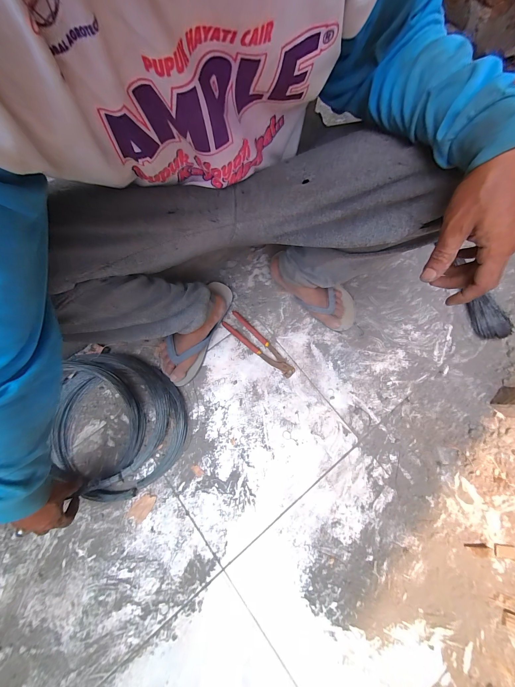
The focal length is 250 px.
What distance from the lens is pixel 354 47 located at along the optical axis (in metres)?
0.273

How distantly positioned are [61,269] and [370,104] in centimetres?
42.4

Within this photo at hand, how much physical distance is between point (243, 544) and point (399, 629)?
338 millimetres

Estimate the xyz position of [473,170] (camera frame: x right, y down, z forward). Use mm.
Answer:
(209, -168, 241)

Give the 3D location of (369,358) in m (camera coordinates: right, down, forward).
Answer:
(0.286, 0.039, 0.637)

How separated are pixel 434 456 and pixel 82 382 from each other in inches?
32.65

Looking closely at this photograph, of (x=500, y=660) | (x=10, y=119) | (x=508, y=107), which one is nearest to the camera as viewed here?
(x=10, y=119)

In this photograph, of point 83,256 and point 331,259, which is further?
point 331,259

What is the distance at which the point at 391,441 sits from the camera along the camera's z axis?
0.582 m

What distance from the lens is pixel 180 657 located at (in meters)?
0.466

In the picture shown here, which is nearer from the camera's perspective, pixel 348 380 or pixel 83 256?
pixel 83 256

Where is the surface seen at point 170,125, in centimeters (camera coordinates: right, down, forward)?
(-8.2, -20.5, 23.5)

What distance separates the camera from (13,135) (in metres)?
0.147

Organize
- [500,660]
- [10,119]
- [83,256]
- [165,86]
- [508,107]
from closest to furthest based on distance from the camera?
[10,119]
[165,86]
[508,107]
[83,256]
[500,660]

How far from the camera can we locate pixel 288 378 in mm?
617

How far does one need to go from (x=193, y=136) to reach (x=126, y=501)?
647 millimetres

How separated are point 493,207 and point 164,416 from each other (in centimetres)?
61.8

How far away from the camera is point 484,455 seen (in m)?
0.578

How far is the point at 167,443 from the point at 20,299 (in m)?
0.432

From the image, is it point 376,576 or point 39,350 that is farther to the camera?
point 376,576

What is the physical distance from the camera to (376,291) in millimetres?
680

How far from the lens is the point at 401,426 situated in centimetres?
59.4

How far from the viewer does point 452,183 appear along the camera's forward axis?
29.2cm
